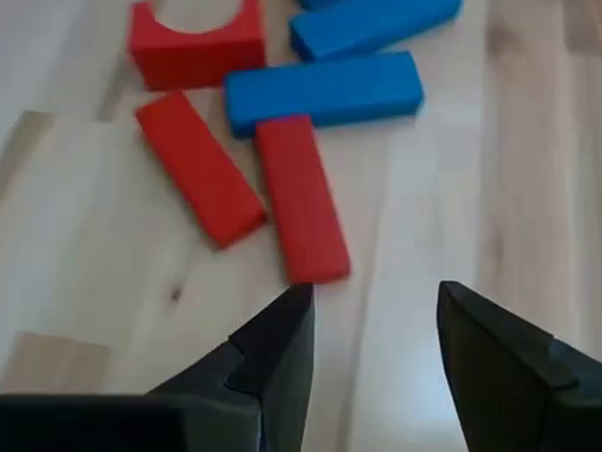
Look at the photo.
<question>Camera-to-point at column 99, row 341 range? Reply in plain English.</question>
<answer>Maybe 18.3 cm.</answer>
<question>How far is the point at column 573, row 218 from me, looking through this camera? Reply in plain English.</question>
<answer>I'd say 19.6 cm.</answer>
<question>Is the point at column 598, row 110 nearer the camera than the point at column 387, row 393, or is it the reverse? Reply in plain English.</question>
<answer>The point at column 387, row 393, it seems.</answer>
